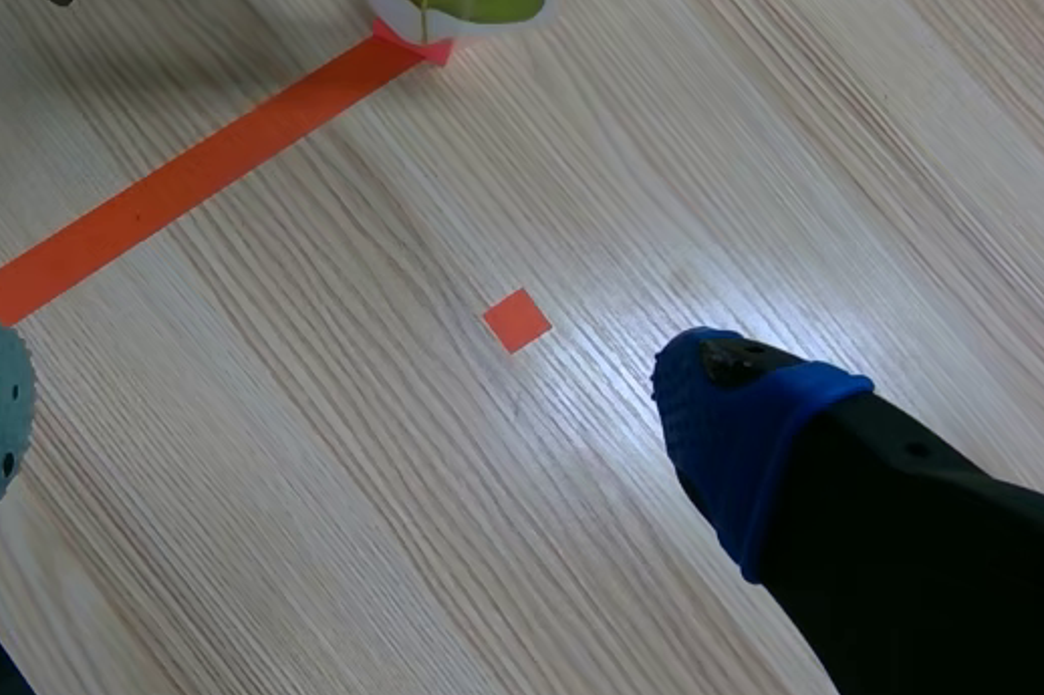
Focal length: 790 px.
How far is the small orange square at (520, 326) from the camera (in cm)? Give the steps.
Real span ≈ 1.9 cm
Opposite edges: (503, 300), (531, 342)
Apparent span = sqrt((531 - 503)^2 + (342 - 300)^2) = 50 px
Depth = focal length * real span / apparent span = 790 * 1.9 / 50 = 30.0 cm
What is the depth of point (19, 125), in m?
0.295
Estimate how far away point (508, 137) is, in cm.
32.1
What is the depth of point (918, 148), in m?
0.346
